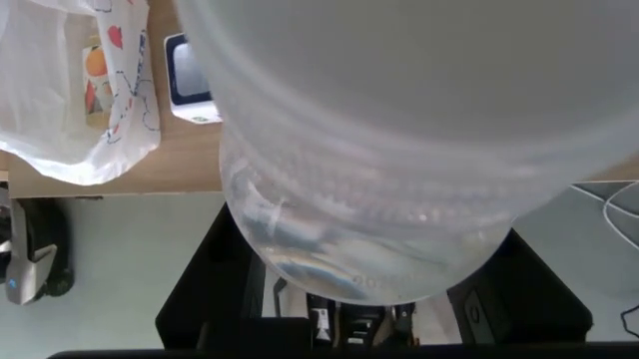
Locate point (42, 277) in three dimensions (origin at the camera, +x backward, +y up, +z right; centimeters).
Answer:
(-168.2, -50.0, -142.8)

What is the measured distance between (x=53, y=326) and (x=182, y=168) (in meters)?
2.05

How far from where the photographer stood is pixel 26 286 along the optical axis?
1.62 meters

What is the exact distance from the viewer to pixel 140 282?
1.61 metres

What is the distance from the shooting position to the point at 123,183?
572 millimetres

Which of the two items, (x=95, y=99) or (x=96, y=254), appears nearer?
(x=95, y=99)

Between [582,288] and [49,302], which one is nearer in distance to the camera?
[582,288]

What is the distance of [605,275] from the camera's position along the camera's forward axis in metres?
0.87

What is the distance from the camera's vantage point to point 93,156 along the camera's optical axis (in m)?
0.41

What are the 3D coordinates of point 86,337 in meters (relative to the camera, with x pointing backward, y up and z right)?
(-1.740, -0.838, -1.242)

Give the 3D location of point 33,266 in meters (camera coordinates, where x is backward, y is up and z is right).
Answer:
(-1.647, -0.434, -1.444)

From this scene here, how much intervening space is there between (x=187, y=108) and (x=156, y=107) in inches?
4.78

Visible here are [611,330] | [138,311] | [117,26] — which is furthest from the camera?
[138,311]

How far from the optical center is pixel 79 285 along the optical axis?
179.4cm

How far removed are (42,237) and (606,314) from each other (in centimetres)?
237.3

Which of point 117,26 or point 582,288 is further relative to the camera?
point 582,288

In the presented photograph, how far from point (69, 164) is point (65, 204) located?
1.79m

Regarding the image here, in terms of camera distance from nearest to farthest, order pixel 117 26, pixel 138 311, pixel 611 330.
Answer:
pixel 117 26
pixel 611 330
pixel 138 311

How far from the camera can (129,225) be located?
1.67m

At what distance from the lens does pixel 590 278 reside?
887mm

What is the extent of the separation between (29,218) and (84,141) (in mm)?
1612

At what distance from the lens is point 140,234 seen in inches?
64.25

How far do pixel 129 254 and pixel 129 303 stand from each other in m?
0.24
